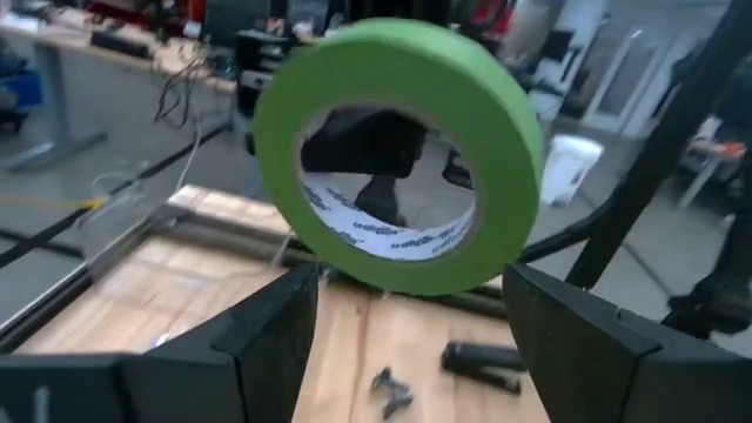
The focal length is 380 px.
Tool tip up/down in camera frame to the green tape roll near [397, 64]:
up
forward reach from the fingertips to the green tape roll:
4 cm
